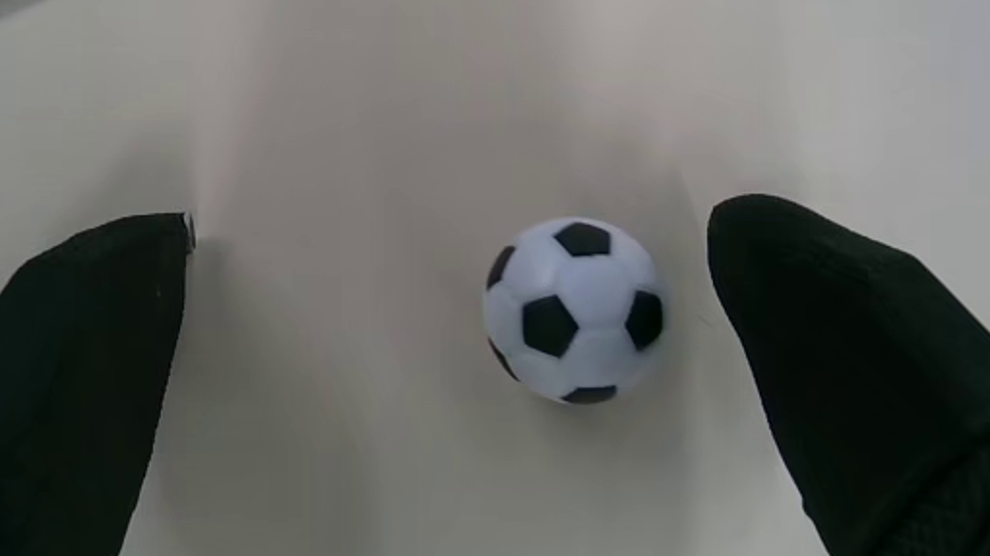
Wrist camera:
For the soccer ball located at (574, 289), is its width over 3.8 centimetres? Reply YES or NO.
NO
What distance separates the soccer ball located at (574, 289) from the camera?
95 millimetres
